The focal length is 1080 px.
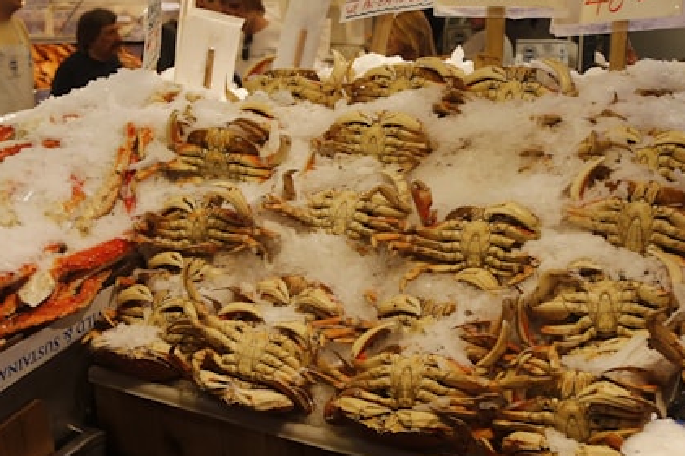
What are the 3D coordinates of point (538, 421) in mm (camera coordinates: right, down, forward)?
(370, 369, 2088)

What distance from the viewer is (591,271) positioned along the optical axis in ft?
7.72

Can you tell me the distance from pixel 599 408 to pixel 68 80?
4333 millimetres

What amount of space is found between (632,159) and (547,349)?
26.0 inches

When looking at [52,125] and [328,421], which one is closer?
[328,421]

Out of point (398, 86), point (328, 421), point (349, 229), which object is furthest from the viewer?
point (398, 86)

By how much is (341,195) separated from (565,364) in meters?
0.89

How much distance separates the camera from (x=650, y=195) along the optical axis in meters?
2.48

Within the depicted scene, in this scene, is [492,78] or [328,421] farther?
[492,78]

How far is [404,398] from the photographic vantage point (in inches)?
86.5

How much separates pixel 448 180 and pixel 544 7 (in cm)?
72

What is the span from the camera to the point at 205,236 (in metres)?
2.85

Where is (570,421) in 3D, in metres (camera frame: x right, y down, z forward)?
(0.42, 0.36, 2.06)

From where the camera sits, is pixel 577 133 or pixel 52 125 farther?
pixel 52 125

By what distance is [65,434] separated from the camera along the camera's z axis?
105 inches

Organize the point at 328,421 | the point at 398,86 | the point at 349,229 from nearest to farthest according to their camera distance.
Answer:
the point at 328,421 < the point at 349,229 < the point at 398,86

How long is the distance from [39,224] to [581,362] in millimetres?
1551

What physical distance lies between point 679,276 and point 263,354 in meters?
0.91

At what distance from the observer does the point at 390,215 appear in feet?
8.95

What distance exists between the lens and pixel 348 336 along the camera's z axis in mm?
2444

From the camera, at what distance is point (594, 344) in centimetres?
222

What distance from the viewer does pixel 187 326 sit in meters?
2.56

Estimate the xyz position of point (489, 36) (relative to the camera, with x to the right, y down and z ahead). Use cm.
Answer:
(45, -59, 337)
